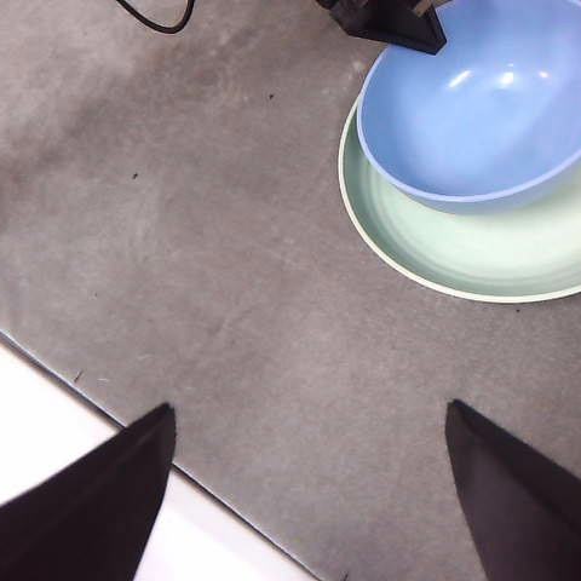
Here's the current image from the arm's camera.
gripper pushed 40cm where it points... still short of the blue bowl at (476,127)?
No.

The green plate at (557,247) — how far ahead of the fingertips along the approach axis, in centimeters? Number only.
19.2

vertical offset, wrist-cam image, gripper line to the blue bowl
I need it in centimeters.
4.1 up

